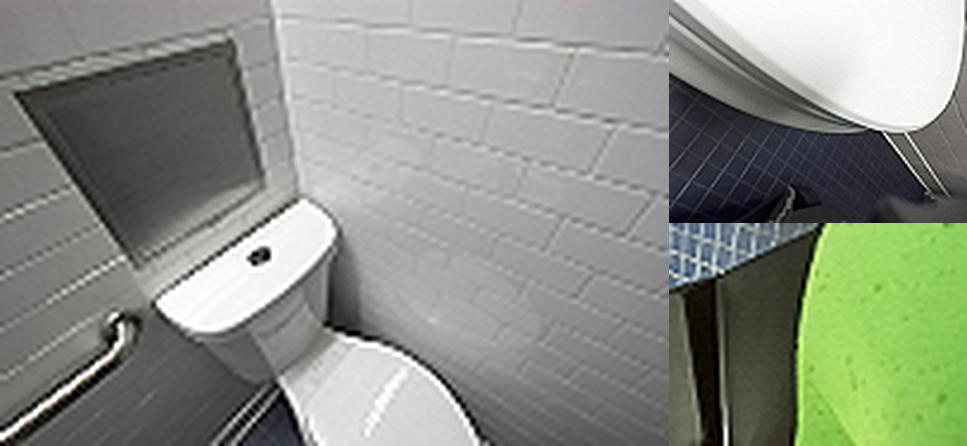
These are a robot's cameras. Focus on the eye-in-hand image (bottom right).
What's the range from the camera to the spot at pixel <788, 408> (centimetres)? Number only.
37.0
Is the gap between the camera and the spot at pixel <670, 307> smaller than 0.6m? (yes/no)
yes
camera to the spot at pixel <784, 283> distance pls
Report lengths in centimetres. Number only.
38.5
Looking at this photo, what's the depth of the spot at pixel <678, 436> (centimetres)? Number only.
43.6
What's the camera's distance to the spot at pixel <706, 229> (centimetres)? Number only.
77.0
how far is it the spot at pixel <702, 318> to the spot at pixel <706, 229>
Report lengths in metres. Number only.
0.400
